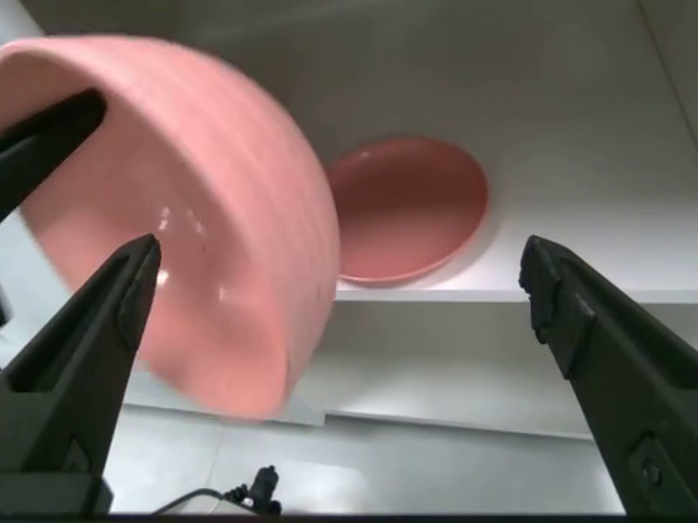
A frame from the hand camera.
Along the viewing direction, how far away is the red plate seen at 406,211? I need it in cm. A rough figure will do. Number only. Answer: 41
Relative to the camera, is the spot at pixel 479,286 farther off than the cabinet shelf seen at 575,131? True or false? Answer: false
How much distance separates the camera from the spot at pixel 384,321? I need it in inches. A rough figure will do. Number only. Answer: 27
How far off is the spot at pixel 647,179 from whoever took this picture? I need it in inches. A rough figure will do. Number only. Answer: 15
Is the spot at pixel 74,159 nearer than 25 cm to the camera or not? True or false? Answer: true
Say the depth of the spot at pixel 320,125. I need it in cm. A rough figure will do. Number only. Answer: 52
